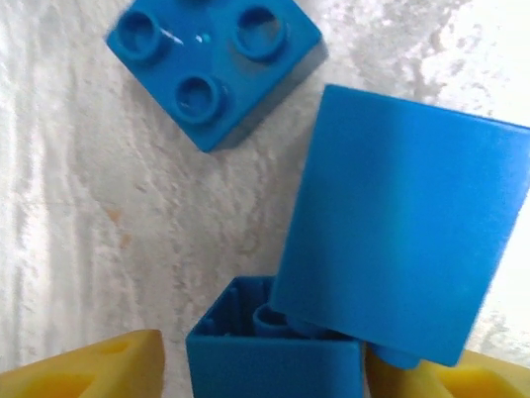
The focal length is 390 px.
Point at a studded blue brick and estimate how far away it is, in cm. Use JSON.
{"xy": [414, 189], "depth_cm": 5.9}
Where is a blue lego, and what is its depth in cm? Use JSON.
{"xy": [217, 42], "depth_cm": 7.2}
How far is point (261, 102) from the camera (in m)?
0.076
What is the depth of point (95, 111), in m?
0.102
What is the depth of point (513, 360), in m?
0.089
